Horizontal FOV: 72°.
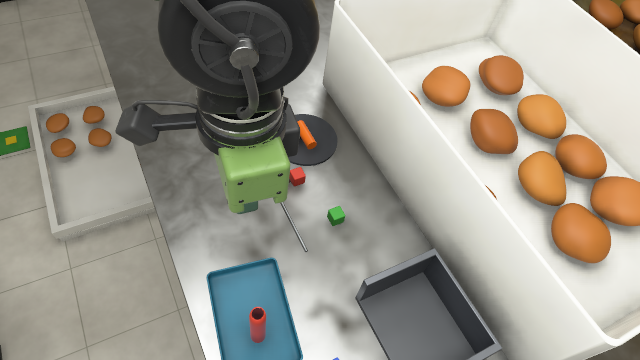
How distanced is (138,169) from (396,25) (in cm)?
127.4

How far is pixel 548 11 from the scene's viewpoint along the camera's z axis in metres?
1.029

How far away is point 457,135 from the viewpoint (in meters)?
0.994

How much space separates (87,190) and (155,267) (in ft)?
1.433

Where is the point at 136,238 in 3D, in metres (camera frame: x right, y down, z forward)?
(-0.700, 0.223, 1.690)

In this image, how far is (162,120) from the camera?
13.40 inches

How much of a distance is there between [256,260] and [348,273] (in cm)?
16.4

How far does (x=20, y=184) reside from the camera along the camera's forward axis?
5.799ft

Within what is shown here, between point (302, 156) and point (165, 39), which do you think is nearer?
point (165, 39)

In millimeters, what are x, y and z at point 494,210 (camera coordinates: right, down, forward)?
(252, 44, 641)

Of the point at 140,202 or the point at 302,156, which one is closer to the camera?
the point at 302,156

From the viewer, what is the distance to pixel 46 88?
2069mm

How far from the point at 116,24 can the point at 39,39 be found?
1.510 m

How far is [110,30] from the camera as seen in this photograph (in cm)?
108.3

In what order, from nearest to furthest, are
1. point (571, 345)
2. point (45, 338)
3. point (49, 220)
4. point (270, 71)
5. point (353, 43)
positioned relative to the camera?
point (270, 71) < point (571, 345) < point (353, 43) < point (45, 338) < point (49, 220)

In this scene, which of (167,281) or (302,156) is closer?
(302,156)

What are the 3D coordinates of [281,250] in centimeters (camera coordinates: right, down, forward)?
(-6.9, 12.7, 79.7)

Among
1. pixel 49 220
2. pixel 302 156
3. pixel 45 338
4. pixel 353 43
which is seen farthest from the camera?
pixel 49 220

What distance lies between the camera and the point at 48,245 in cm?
163.6

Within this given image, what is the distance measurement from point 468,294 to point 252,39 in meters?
0.670

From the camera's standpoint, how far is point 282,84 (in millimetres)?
266

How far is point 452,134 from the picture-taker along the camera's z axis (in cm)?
99.4

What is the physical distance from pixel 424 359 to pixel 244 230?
1.235 ft
